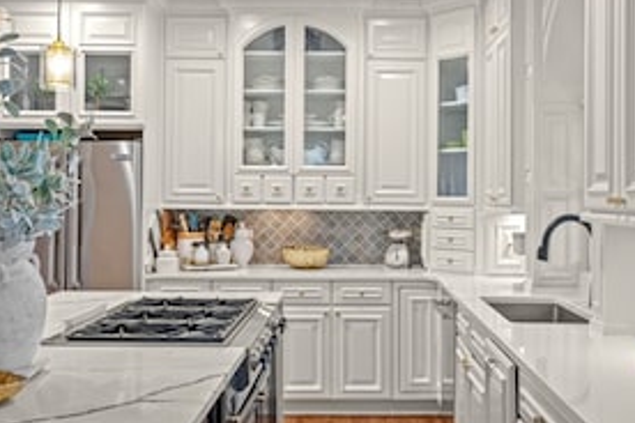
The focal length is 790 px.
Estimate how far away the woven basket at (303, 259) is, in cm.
529.3
